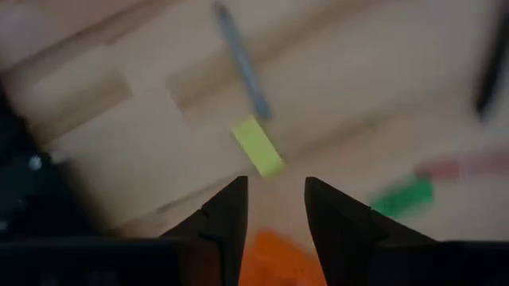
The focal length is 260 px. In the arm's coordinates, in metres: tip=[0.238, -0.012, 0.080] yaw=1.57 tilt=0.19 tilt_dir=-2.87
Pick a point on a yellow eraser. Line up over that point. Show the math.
Yellow eraser: at (258, 146)
Spot straight below the gripper: (275, 150)
Error right in the image ≈ -0.013 m
Error up in the image ≈ 0.003 m
Image right, in the arm's axes = (cos(yaw), sin(yaw)) = (cos(1.57), sin(1.57)) = (0.001, 1.000)
Image up, in the arm's axes = (-sin(yaw), cos(yaw)) = (-1.000, 0.001)
Move = error right · image right + error up · image up = -0.013 · (0.001, 1.000) + 0.003 · (-1.000, 0.001) = (-0.003, -0.013) m
Goal = tip + move = (0.238, -0.012) + (-0.003, -0.013) = (0.235, -0.025) m
Distance to move = √((-0.003)² + (-0.013)²) = 0.013 m
Lined up before the move (within 0.02 m)? 0.013 < 0.02, so yes
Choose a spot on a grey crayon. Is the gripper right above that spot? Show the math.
Grey crayon: at (242, 64)
Spot straight below the gripper: (275, 150)
Error right in the image ≈ -0.025 m
Error up in the image ≈ 0.064 m
Image right, in the arm's axes = (cos(yaw), sin(yaw)) = (cos(1.57), sin(1.57)) = (0.001, 1.000)
Image up, in the arm's axes = (-sin(yaw), cos(yaw)) = (-1.000, 0.001)
Move = error right · image right + error up · image up = -0.025 · (0.001, 1.000) + 0.064 · (-1.000, 0.001) = (-0.064, -0.025) m
Goal = tip + move = (0.238, -0.012) + (-0.064, -0.025) = (0.174, -0.037) m
Distance to move = √((-0.064)² + (-0.025)²) = 0.069 m
Lined up (within 0.02 m)? 0.069 ≥ 0.02, so no
